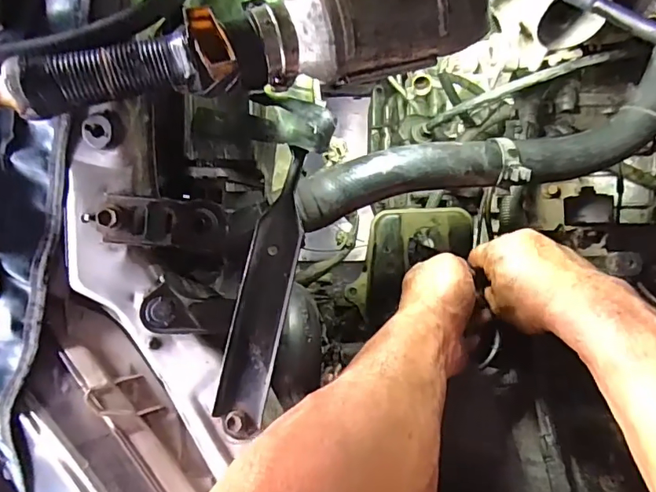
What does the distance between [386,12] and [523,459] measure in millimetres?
444

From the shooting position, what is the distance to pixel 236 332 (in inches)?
12.30

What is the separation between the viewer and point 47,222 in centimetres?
32.7

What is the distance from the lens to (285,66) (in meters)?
0.297

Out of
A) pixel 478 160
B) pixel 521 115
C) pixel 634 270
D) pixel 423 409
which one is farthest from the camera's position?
pixel 521 115

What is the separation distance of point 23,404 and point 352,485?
9.26 inches

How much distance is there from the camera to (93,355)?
0.335m

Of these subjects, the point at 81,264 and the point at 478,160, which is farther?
the point at 478,160

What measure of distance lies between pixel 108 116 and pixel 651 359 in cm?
37.1

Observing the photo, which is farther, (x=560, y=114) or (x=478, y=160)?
(x=560, y=114)

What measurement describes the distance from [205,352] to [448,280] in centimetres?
19.5

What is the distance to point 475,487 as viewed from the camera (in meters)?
0.499

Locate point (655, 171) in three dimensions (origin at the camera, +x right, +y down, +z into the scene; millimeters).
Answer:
(388, -88, 569)

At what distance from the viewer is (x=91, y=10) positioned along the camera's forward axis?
302mm

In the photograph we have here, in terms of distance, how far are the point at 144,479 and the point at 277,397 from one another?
0.100 metres

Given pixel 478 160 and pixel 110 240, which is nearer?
pixel 110 240

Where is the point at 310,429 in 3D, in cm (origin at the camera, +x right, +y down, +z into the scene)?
(-0.8, 8.9, 23.7)

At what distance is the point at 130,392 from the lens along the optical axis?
0.336 metres

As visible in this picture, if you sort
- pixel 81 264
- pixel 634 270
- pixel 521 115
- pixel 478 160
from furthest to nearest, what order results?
1. pixel 521 115
2. pixel 634 270
3. pixel 478 160
4. pixel 81 264

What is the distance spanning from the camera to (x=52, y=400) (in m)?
0.331

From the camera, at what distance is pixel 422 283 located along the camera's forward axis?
39.6 centimetres

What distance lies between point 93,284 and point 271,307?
119 millimetres

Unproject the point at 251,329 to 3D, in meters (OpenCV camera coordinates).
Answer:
(-0.049, 0.054, 0.316)
